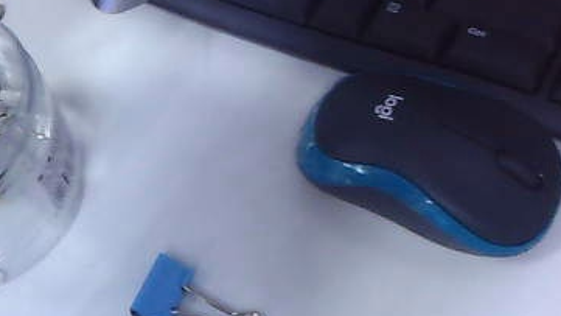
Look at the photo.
Q: So in this shot, is the mouse near (443, 161) right or left of the blue binder clip near (167, 285)? Return JSON.
A: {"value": "right"}
Q: If you start at the mouse near (443, 161) and move toward the blue binder clip near (167, 285) in the picture, do you go down or up? Return JSON.
A: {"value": "down"}
Q: Estimate the width of the mouse near (443, 161): is it below 34mm? Return JSON.
A: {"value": false}
